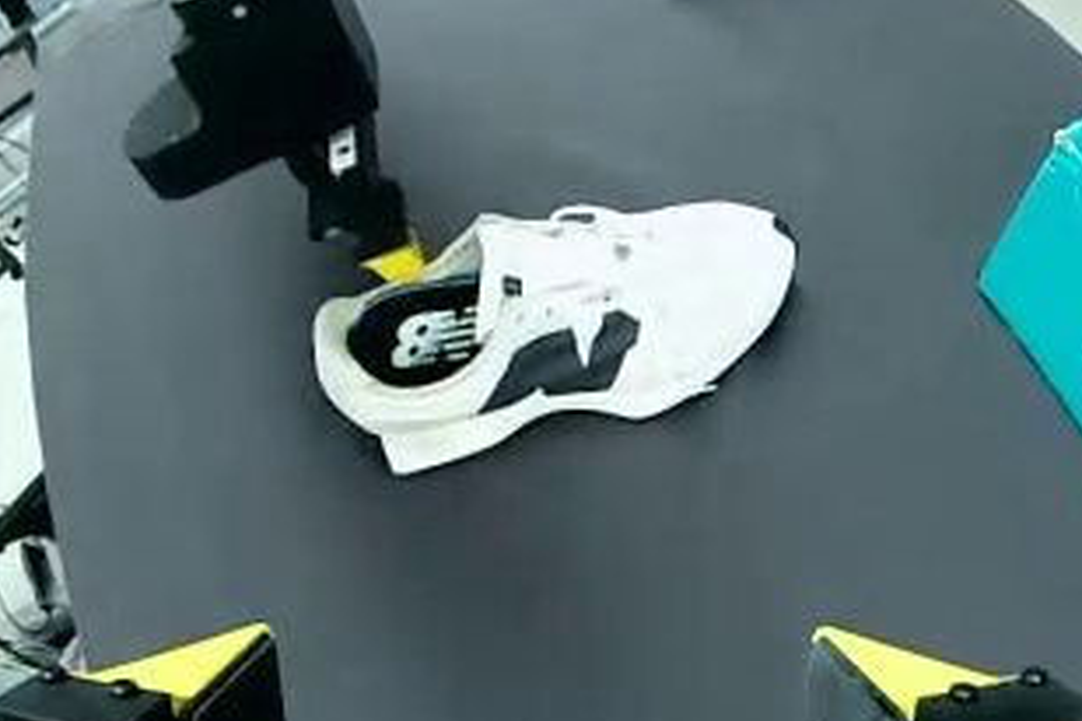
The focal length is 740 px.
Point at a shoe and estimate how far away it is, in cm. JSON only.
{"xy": [579, 309], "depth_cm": 39.2}
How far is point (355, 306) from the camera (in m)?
0.407
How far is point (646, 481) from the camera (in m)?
0.429
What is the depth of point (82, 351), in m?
0.552
